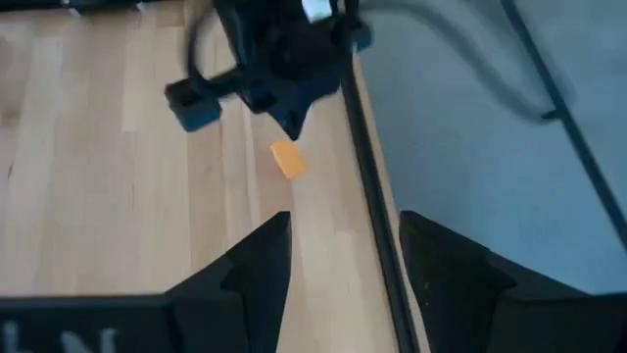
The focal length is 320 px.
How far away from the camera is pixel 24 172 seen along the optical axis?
0.426 m

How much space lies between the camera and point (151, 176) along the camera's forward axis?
43.5 centimetres

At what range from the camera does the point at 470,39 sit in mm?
1559

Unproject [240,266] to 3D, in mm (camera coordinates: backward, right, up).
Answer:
(-66, -15, -19)

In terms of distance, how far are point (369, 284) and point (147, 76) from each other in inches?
17.60

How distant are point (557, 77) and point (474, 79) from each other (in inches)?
16.50

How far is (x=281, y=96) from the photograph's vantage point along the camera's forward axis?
0.729 ft

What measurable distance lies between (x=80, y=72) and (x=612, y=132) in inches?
77.15

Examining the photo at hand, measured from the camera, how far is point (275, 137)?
1.527 feet

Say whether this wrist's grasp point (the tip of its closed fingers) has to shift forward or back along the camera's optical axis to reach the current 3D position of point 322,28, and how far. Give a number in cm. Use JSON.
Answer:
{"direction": "forward", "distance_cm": 11.0}

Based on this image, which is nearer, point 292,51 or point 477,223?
point 292,51

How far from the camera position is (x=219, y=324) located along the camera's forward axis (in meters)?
0.045

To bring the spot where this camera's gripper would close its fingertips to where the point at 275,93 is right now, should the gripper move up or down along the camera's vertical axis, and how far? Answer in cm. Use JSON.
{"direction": "up", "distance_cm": 7.6}

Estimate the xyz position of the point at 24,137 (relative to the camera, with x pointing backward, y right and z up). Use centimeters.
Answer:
(-44.2, -40.8, 5.3)

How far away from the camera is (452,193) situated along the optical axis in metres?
1.296

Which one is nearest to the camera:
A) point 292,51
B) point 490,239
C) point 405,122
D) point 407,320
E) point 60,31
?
point 292,51

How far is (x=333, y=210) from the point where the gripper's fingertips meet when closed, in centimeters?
32.7

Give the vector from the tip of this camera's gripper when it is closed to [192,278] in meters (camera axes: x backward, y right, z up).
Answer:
(0.047, -0.034, -0.002)

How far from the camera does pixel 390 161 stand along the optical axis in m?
1.322

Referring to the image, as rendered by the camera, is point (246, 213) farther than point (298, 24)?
Yes

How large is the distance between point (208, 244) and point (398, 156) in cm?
106.0

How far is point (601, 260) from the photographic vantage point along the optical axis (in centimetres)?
124.5

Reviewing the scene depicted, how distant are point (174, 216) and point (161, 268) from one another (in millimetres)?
67

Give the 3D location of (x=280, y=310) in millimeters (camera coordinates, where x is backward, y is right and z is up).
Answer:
(-88, -9, -38)

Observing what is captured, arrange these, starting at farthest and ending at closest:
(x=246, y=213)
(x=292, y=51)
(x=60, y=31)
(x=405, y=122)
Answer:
(x=405, y=122)
(x=60, y=31)
(x=246, y=213)
(x=292, y=51)

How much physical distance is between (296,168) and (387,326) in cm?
23.6

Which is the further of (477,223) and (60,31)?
(477,223)
